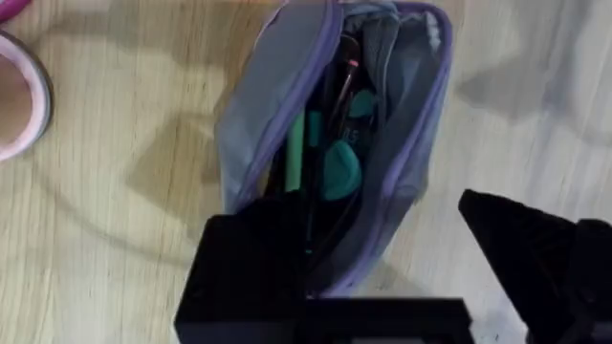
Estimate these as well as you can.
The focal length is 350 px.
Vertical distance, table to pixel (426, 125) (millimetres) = 92
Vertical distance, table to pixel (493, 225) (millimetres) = 138
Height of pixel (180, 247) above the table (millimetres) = 0
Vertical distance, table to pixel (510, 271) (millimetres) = 155
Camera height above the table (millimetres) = 255
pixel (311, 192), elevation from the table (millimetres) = 41
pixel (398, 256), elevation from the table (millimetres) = 0
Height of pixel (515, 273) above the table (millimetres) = 157
